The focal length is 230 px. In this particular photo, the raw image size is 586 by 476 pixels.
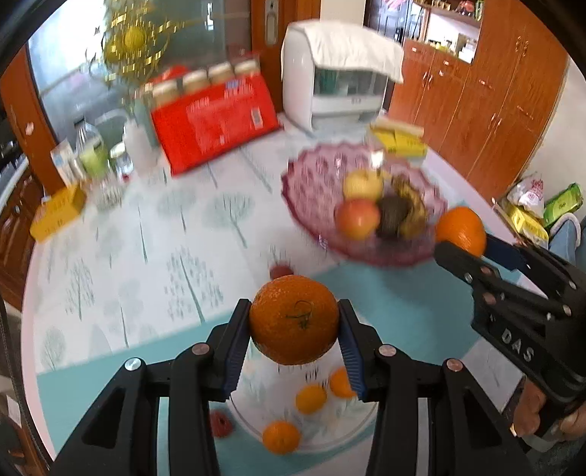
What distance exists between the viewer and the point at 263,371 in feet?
0.803

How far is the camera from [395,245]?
0.335 m

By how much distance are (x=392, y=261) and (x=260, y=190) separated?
0.269 meters

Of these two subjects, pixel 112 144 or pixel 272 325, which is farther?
pixel 112 144

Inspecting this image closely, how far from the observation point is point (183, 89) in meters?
0.369

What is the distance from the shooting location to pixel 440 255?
13.7 centimetres

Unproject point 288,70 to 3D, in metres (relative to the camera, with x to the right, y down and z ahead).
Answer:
(-0.011, -0.411, 0.465)

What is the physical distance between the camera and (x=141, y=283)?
302 mm

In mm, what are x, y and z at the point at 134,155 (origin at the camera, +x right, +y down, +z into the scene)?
(-368, -197, 427)

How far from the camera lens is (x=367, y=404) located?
219mm

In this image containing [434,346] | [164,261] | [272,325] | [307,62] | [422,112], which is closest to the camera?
[272,325]

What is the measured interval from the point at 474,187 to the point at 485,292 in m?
2.001

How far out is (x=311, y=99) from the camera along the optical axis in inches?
18.02

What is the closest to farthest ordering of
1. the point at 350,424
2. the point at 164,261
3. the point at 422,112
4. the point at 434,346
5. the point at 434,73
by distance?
1. the point at 350,424
2. the point at 434,346
3. the point at 164,261
4. the point at 434,73
5. the point at 422,112

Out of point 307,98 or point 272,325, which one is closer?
point 272,325

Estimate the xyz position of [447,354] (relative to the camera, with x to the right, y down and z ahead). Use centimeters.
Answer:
(22.4, 16.5, 25.1)

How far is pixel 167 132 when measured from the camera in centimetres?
37.9

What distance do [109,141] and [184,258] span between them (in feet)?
1.369

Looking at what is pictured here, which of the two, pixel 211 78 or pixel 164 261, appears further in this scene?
pixel 211 78

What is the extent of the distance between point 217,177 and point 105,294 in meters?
0.312

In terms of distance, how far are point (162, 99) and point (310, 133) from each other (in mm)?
368

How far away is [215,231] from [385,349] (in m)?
0.337

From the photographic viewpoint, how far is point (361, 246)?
1.107 ft
